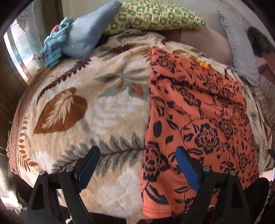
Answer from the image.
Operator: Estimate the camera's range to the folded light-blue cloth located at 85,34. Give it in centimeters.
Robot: 26.6 centimeters
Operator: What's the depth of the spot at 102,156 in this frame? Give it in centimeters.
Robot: 17.5 centimeters
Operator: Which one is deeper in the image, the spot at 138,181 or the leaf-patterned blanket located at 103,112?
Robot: the leaf-patterned blanket located at 103,112
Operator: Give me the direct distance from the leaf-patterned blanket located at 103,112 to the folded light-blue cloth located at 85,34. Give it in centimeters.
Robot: 32.9 centimeters
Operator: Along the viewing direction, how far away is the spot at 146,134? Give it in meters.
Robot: 0.191 meters
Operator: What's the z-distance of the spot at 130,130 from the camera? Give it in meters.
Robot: 0.198 meters
